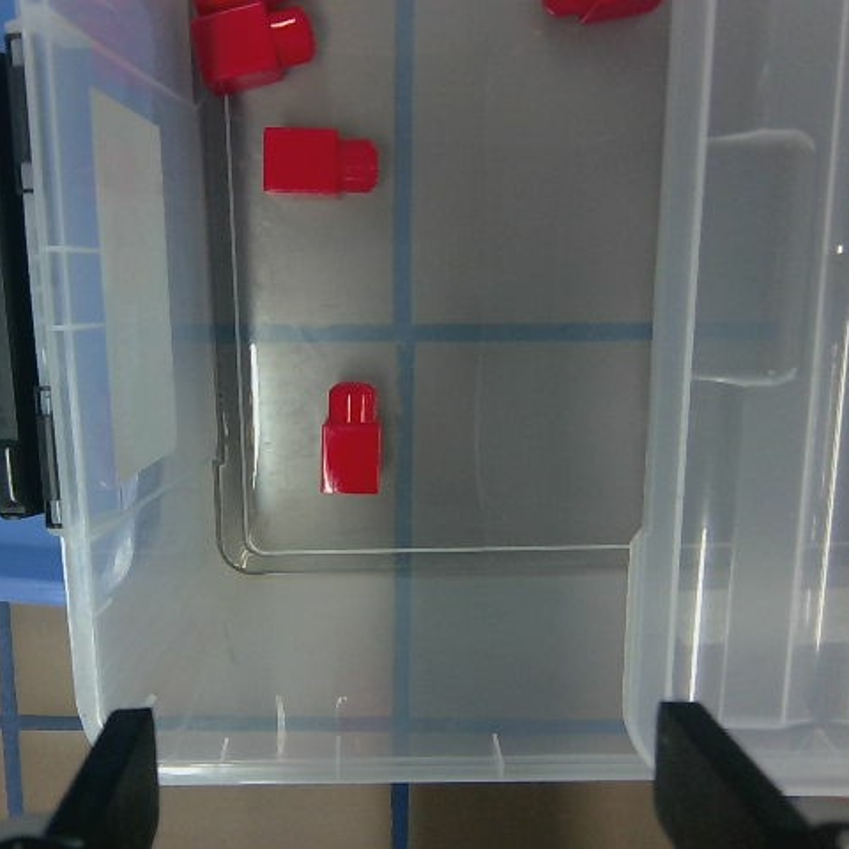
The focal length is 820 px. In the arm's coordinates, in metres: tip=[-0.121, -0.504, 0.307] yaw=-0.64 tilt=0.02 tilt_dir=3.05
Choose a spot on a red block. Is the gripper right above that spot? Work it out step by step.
Red block: pixel (351, 434)
Going straight down, the gripper lands at: (374, 472)
Error right in the picture ≈ -0.012 m
Error up in the picture ≈ 0.021 m
Picture right, in the arm's axes = (cos(yaw), sin(yaw)) = (cos(-0.64), sin(-0.64)) = (0.802, -0.597)
Picture up, in the arm's axes = (-sin(yaw), cos(yaw)) = (0.597, 0.802)
Move = error right * picture right + error up * picture up = -0.012 * (0.802, -0.597) + 0.021 * (0.597, 0.802) = (0.003, 0.024) m
Goal = tip + move = (-0.121, -0.504) + (0.003, 0.024) = (-0.118, -0.480) m
Length of the move = sqrt(0.003^2 + 0.024^2) = 0.024 m
Lined up (within 0.02 m)? 0.024 >= 0.02, so no
